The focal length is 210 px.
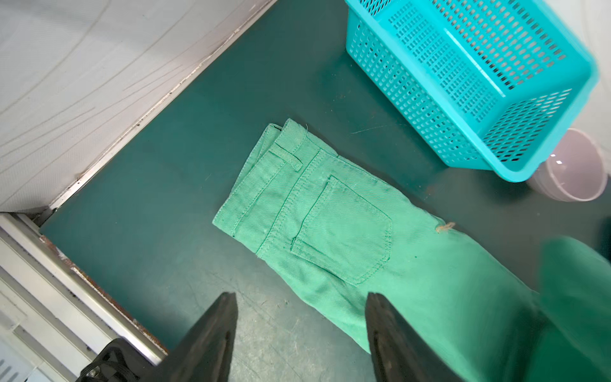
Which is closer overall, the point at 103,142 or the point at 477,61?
the point at 103,142

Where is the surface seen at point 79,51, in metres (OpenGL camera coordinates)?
(-0.237, 0.134, -0.225)

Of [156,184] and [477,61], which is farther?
[477,61]

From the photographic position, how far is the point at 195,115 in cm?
33.4

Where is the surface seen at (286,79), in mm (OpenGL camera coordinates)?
(-30, 171, -363)

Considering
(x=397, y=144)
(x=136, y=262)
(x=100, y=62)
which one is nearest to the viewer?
(x=100, y=62)

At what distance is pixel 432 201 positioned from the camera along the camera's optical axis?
0.361 metres

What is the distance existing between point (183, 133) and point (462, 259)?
18.89 inches

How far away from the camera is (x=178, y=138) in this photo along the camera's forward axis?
32.5 cm

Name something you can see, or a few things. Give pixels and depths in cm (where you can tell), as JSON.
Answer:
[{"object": "lilac bowl", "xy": [576, 169]}, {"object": "turquoise basket", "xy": [412, 108], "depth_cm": 33.4}]

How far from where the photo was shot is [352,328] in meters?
0.304

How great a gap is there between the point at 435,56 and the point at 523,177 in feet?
0.856

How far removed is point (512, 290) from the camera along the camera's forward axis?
34.2 cm

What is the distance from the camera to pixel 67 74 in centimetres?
22.9

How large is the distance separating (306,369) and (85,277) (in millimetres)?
322

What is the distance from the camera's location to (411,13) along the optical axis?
40.4cm

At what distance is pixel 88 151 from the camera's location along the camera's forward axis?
29.8cm

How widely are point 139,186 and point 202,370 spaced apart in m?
0.320
